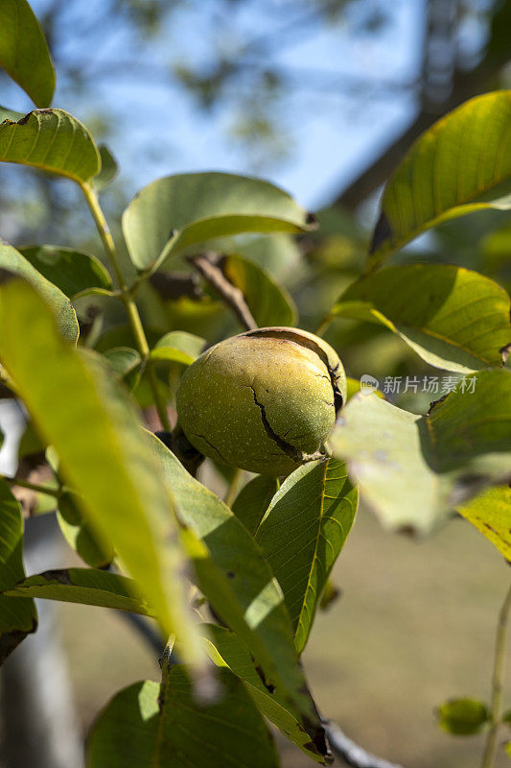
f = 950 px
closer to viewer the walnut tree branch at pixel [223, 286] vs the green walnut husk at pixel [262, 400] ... green walnut husk
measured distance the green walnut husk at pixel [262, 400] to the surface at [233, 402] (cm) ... 0.7
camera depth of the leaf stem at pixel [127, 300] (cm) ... 27.9
